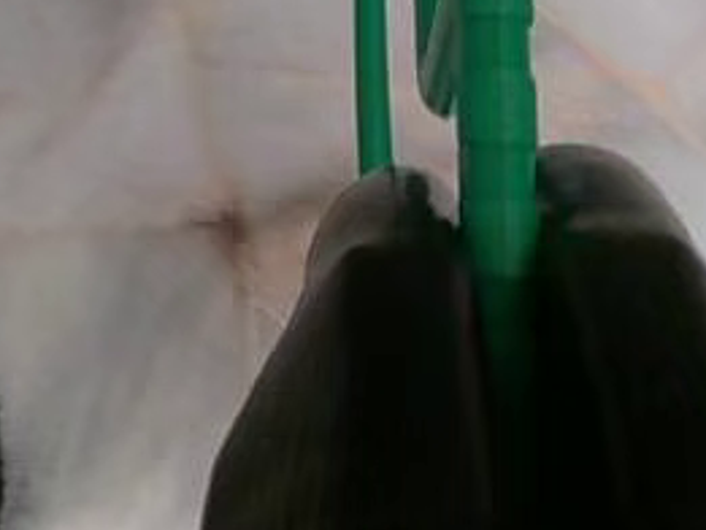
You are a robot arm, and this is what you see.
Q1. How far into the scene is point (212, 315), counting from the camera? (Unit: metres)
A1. 0.653 metres

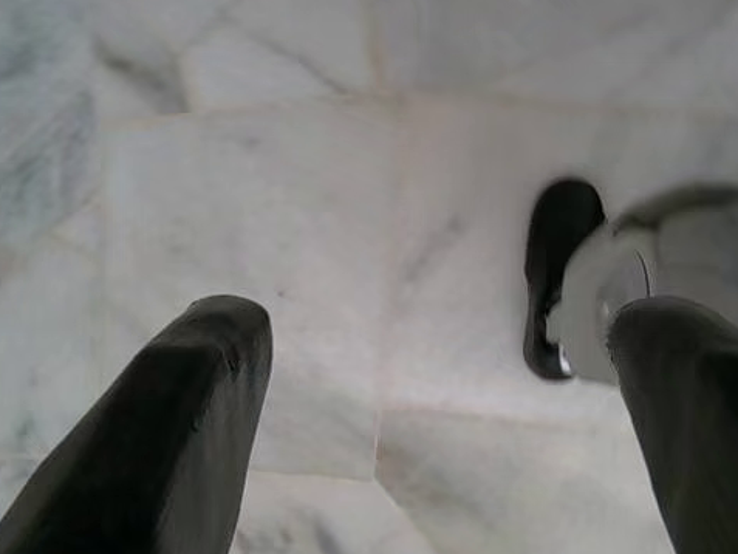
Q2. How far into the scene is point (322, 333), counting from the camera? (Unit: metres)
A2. 0.658 metres

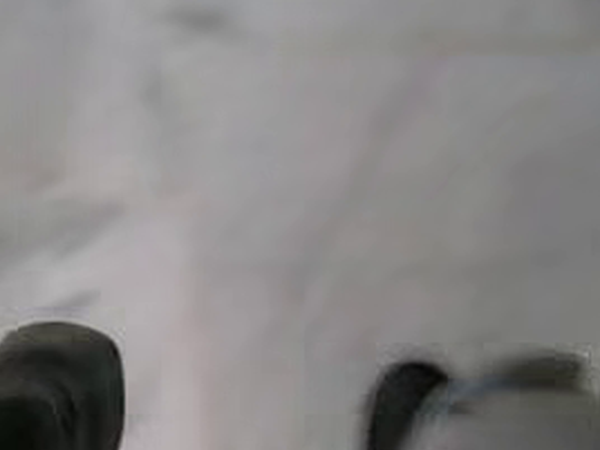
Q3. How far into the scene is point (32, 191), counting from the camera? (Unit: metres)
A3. 0.638 metres

